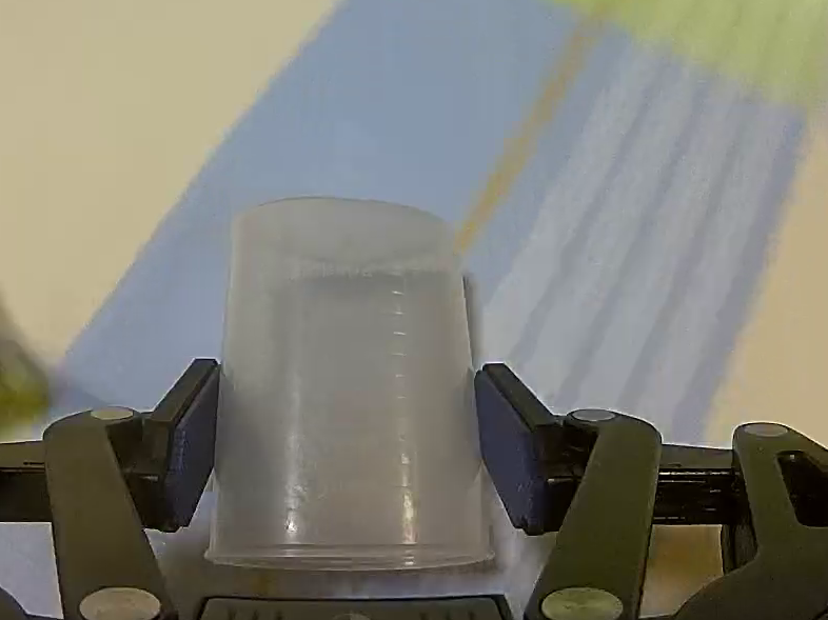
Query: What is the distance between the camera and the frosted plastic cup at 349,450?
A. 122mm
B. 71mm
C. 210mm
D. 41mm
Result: A
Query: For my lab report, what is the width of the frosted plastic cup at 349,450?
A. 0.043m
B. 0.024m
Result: A
